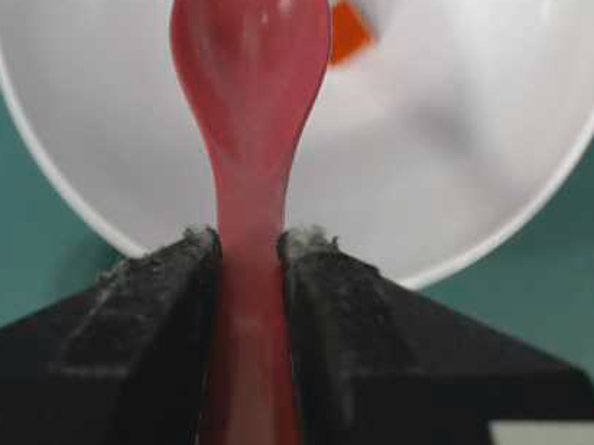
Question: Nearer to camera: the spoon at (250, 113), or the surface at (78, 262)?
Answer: The spoon at (250, 113).

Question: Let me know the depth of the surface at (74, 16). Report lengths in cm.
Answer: 24.8 centimetres.

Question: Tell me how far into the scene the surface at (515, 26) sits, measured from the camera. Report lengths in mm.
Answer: 241 millimetres.

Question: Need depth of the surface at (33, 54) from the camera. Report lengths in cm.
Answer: 23.7 centimetres.

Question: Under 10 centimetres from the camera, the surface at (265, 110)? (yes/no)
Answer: No.

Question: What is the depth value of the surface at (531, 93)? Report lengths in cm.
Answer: 23.0 centimetres.

